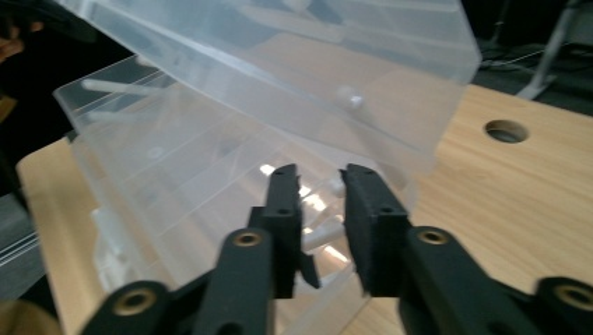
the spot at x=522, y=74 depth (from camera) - 156 cm
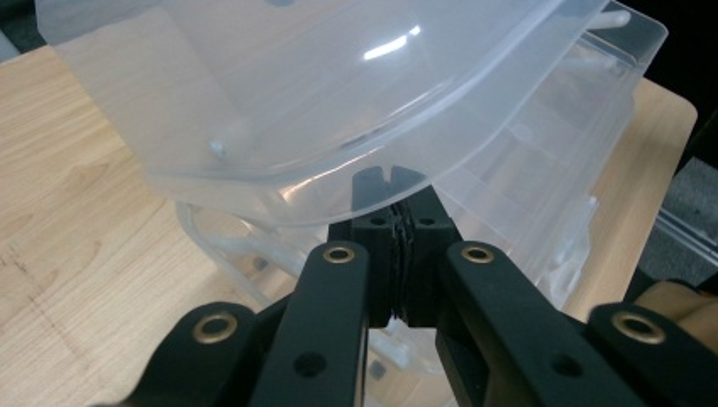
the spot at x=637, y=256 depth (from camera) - 34 cm
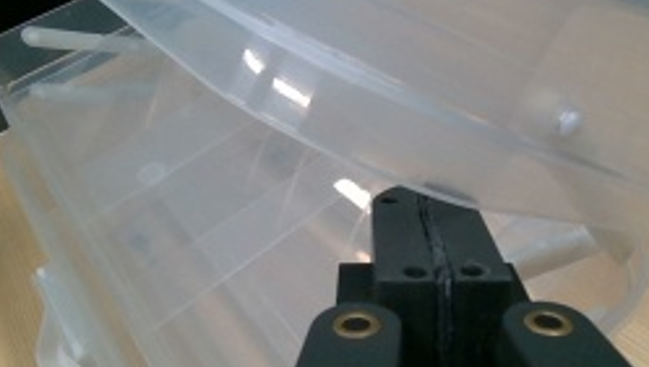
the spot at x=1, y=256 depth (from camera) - 43 cm
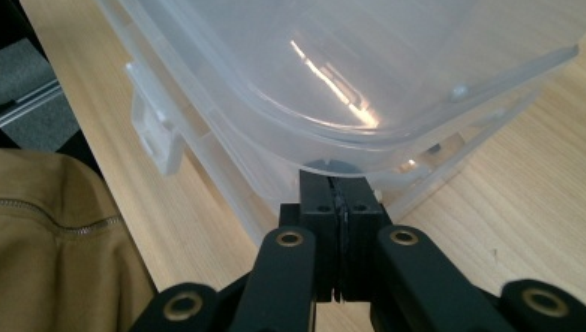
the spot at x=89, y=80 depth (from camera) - 37 cm
